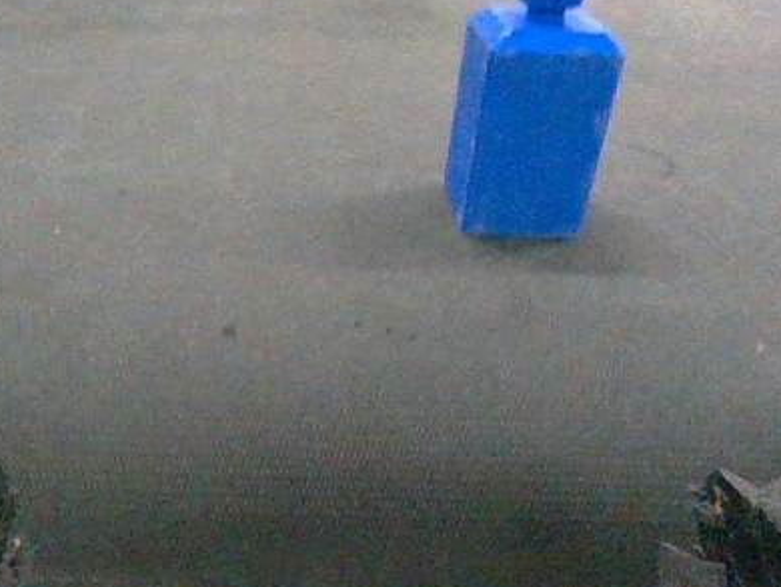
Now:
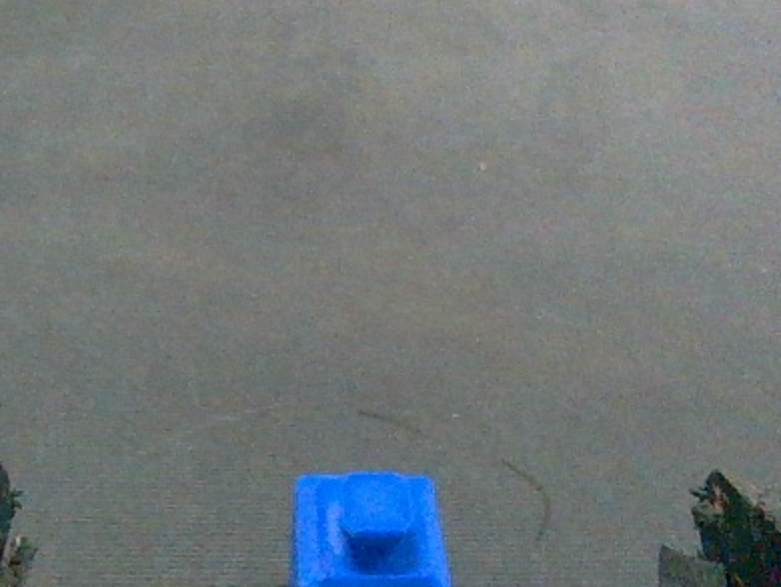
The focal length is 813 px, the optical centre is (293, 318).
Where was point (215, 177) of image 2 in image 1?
[319, 29]
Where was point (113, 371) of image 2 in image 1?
[254, 97]
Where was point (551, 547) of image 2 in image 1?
[680, 179]
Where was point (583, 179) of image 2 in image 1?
[652, 41]
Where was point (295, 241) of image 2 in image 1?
[400, 55]
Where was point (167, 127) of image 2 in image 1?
[269, 9]
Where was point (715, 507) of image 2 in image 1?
on the gripper
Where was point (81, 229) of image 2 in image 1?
[206, 44]
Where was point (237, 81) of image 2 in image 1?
out of view
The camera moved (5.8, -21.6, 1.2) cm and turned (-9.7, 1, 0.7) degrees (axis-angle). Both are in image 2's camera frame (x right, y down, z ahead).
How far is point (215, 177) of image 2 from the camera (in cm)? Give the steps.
Same point in image 1: (319, 29)
Lens distortion: small
With the camera's turn undone = (319, 29) rotated by (9.7, -1, -0.7) degrees = (302, -138)
Parallax in y = -138 - 177 = -315 px
Pixels from centre = -138 - 318 = -456 px
Depth = (focal length · move down - pixels from centre · move ahead) / parallax = (813 · (-21.6) - (-456) · 1.2) / (-315) = (-17560.8 - (-547.2)) / (-315) = -17013.6 / (-315) = 54.0 cm
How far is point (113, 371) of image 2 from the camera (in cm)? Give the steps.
Same point in image 1: (254, 97)
Lens distortion: small
With the camera's turn undone = (254, 97) rotated by (9.7, -1, -0.7) degrees = (233, -59)
Parallax in y = -59 - 371 = -430 px
Pixels from centre = -59 - 318 = -377 px
Depth = (focal length · move down - pixels from centre · move ahead) / parallax = (813 · (-21.6) - (-377) · 1.2) / (-430) = (-17560.8 - (-452.4)) / (-430) = -17108.4 / (-430) = 39.8 cm
